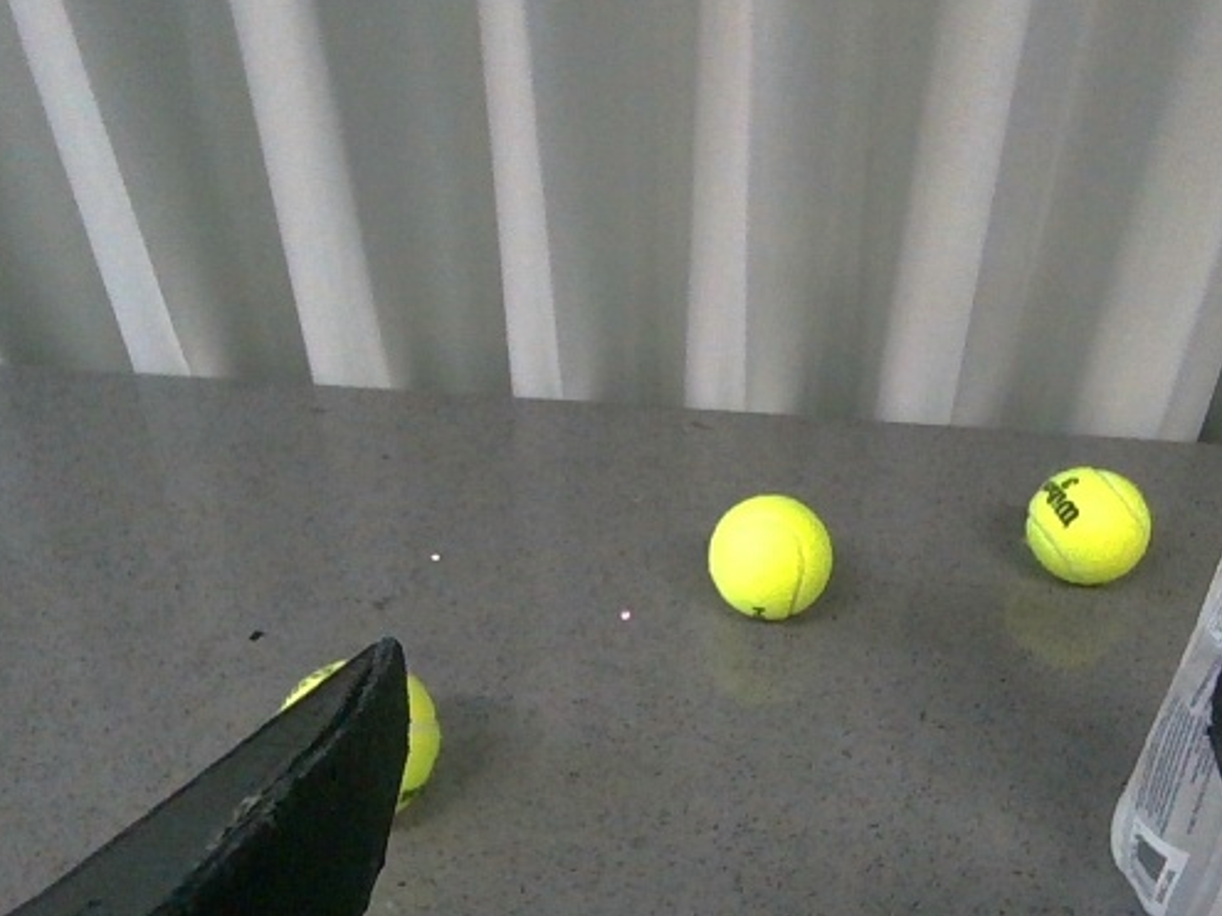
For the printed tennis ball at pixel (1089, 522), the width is 6.7 cm.
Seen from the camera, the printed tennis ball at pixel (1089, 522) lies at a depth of 55.7 cm.
